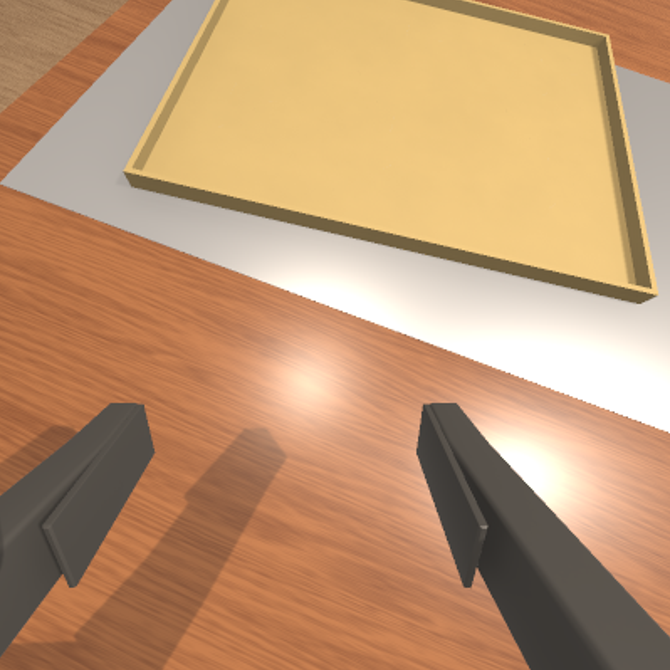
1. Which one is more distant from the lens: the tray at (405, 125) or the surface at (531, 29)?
the surface at (531, 29)
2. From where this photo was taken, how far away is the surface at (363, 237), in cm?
21.5 cm
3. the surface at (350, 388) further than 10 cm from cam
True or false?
true
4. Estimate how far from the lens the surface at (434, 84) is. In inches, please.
10.8 in
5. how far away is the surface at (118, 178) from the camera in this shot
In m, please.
0.206 m
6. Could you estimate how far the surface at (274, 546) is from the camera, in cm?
15.4 cm
